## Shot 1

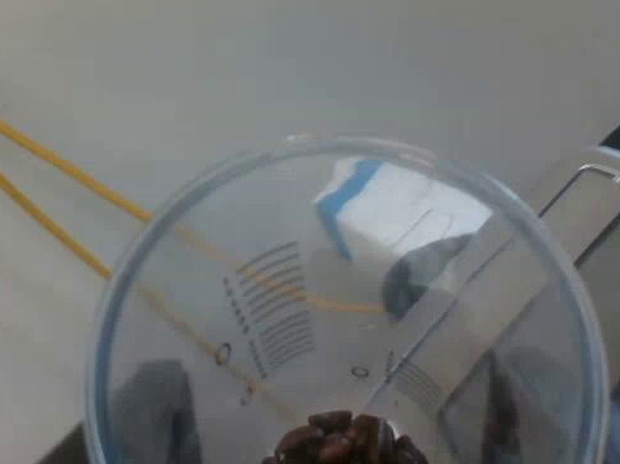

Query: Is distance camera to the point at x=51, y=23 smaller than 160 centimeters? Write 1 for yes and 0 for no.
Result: 1
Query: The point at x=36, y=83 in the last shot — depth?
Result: 79.0 centimeters
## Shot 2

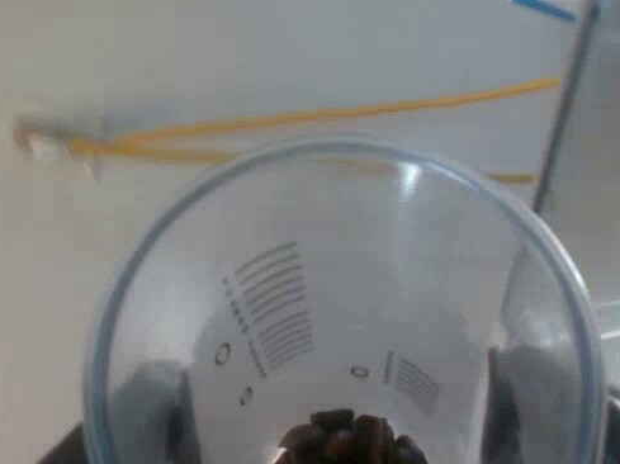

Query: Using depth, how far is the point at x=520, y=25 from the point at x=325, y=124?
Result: 23.6 centimeters
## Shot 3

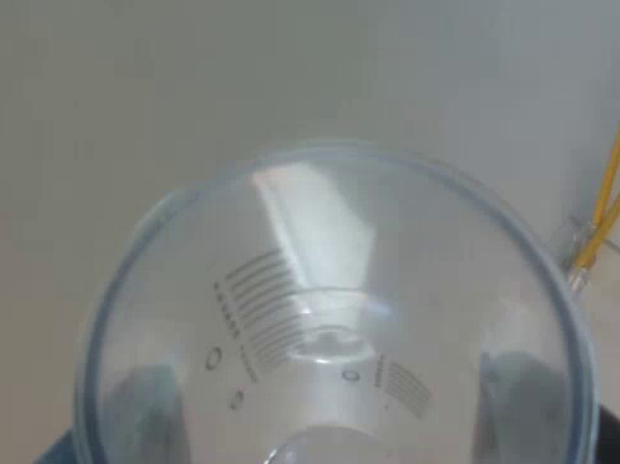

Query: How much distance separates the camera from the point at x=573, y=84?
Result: 80.6 centimeters
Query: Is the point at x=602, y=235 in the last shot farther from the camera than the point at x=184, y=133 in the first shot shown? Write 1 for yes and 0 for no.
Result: 0
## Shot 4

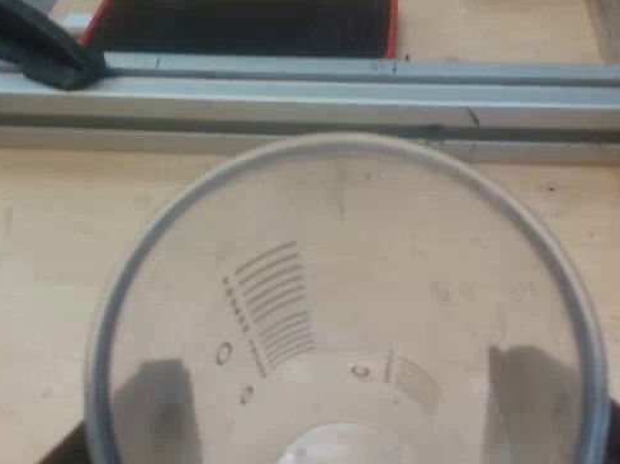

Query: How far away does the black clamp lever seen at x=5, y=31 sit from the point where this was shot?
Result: 31.5 centimeters
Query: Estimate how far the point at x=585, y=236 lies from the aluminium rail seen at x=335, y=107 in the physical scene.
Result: 11.0 centimeters
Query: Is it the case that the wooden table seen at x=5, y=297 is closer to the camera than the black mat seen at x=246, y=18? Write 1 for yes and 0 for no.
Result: 1
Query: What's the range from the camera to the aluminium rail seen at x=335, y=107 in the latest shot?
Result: 31.1 centimeters
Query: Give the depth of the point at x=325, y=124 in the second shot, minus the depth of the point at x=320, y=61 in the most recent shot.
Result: 56.2 centimeters
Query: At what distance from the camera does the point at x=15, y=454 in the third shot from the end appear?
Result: 83.9 centimeters
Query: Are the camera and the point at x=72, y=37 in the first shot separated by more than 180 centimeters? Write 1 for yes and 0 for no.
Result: 0
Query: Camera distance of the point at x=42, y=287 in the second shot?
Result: 81.0 centimeters
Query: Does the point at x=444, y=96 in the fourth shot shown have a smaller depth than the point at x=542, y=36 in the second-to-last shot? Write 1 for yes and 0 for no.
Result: 1
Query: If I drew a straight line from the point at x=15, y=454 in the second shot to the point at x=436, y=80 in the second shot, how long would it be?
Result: 63.4 centimeters
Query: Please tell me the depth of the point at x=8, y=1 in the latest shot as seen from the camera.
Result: 30.6 centimeters
